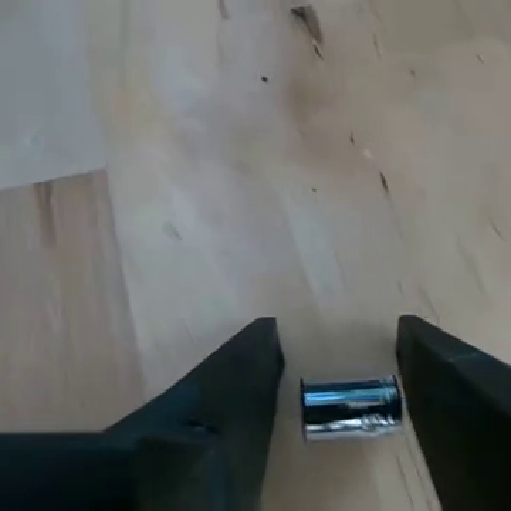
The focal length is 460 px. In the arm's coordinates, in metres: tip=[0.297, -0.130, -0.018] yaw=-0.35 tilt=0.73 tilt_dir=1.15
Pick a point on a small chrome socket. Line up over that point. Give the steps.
Small chrome socket: pixel (348, 405)
Where the gripper would land: (339, 336)
Offset right in the picture: about 0.000 m
Offset up in the picture: about -0.016 m
Picture right, in the arm's axes = (cos(yaw), sin(yaw)) = (cos(-0.35), sin(-0.35)) = (0.939, -0.343)
Picture up, in the arm's axes = (-sin(yaw), cos(yaw)) = (0.343, 0.939)
Move = offset right * picture right + offset up * picture up = 0.000 * (0.939, -0.343) + (-0.016) * (0.343, 0.939) = (-0.005, -0.015) m
Target = tip + move = (0.297, -0.130) + (-0.005, -0.015) = (0.292, -0.145) m
Distance to move = sqrt((-0.005)^2 + (-0.015)^2) = 0.016 m
Already lined up (within 0.02 m)? 0.016 < 0.02, so yes
